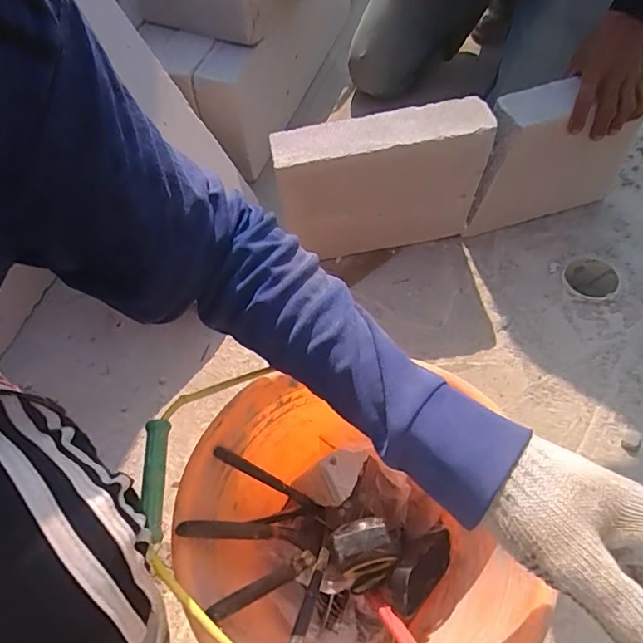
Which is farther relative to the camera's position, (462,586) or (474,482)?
(462,586)

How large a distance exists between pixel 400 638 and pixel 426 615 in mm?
88

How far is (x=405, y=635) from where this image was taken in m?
0.476

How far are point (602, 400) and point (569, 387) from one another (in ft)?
0.146

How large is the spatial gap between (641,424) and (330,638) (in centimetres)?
46.1

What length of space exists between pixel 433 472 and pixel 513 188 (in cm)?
58.3

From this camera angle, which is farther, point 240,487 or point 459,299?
point 459,299

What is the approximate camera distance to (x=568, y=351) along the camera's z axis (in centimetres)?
70.3

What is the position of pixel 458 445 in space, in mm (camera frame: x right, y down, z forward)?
(76, 69, 285)

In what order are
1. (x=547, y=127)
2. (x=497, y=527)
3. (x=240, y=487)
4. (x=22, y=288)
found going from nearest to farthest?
(x=497, y=527), (x=240, y=487), (x=547, y=127), (x=22, y=288)

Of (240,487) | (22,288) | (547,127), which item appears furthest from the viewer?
(22,288)

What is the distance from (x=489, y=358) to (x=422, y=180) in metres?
0.267

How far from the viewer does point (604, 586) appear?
0.251 meters

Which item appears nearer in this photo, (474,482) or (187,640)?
(474,482)

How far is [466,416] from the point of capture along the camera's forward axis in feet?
0.956

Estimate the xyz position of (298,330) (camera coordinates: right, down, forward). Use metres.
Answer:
(-0.016, 0.006, 0.348)

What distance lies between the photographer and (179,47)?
2.656 ft

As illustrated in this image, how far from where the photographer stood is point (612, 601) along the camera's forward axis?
249 millimetres

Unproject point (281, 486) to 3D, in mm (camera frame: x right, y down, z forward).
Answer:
(-42, 170, 529)

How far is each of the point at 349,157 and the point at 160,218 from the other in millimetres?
420

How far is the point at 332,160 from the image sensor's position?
0.661 meters

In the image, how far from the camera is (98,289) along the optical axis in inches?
13.63

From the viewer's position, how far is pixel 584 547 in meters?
0.257
